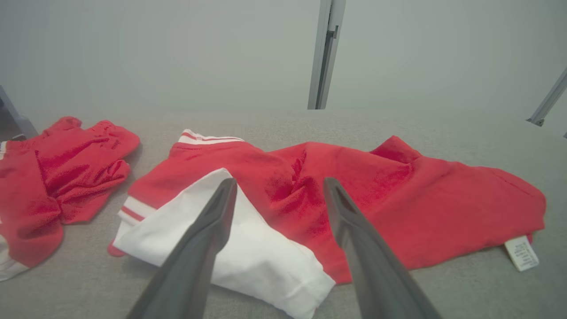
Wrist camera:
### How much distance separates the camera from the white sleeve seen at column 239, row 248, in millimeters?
About 142 millimeters

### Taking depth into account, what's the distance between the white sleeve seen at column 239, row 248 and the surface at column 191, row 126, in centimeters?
About 27.3 centimeters

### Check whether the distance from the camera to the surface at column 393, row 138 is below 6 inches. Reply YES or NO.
NO

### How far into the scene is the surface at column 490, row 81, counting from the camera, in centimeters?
About 78.3 centimeters

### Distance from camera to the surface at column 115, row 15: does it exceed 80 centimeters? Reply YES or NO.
NO

